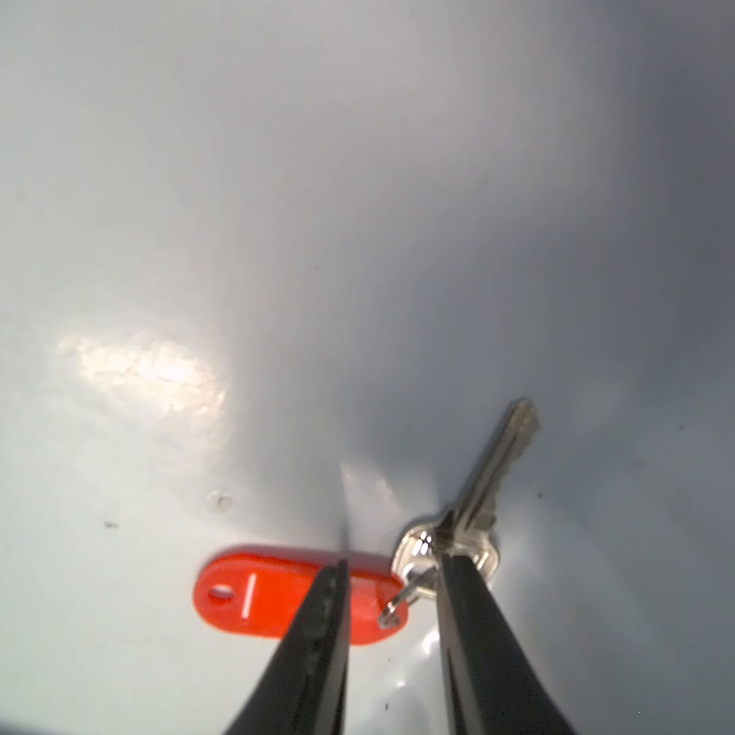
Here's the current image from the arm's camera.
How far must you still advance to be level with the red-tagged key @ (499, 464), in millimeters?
14 millimeters

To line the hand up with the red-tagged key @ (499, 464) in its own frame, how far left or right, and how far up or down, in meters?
right by 0.020 meters and up by 0.025 meters

